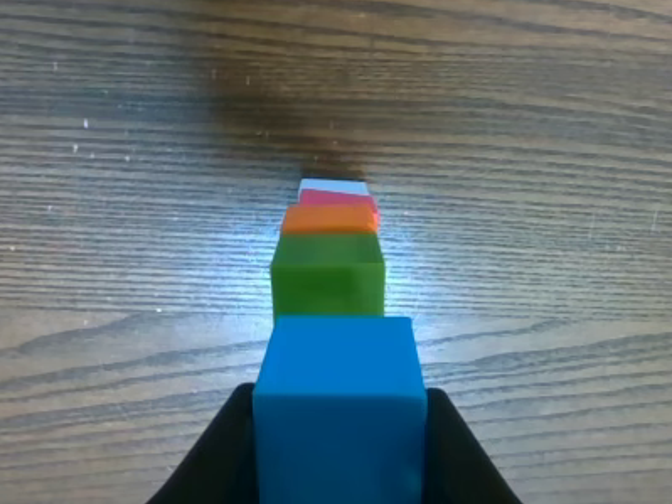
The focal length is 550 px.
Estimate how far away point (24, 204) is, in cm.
22.3
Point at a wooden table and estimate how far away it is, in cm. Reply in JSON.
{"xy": [5, 144], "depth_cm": 21.6}
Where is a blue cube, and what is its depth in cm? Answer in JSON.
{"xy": [341, 422], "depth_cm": 8.0}
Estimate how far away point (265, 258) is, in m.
0.231
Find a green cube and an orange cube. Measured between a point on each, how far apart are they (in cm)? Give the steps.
Green cube: pixel (327, 275), depth ≈ 12.9 cm
Orange cube: pixel (332, 214), depth ≈ 15.5 cm
Difference in the image plane ≈ 1.6 cm
Depth difference = 15.5 − 12.9 = 2.6 cm
Distance = √(difference in the image plane² + depth difference²) = √(1.6² + 2.6²) = 3.1 cm
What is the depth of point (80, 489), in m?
0.264
